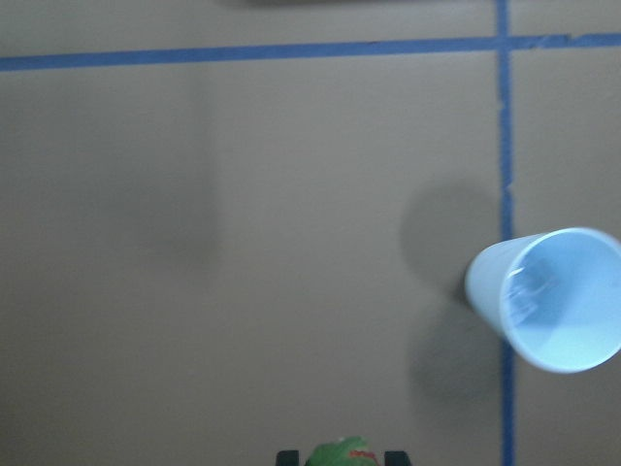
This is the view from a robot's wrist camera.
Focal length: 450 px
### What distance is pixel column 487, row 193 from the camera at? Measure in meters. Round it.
Approx. 0.33 meters.

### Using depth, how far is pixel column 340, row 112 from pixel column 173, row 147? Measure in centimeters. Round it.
Approx. 12 centimeters.

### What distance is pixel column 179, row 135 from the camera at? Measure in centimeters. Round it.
Approx. 32 centimeters.

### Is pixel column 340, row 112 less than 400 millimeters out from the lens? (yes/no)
Yes.

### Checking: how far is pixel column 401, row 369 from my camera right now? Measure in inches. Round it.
Approx. 13 inches.

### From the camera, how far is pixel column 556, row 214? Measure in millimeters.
Approx. 328 millimeters.

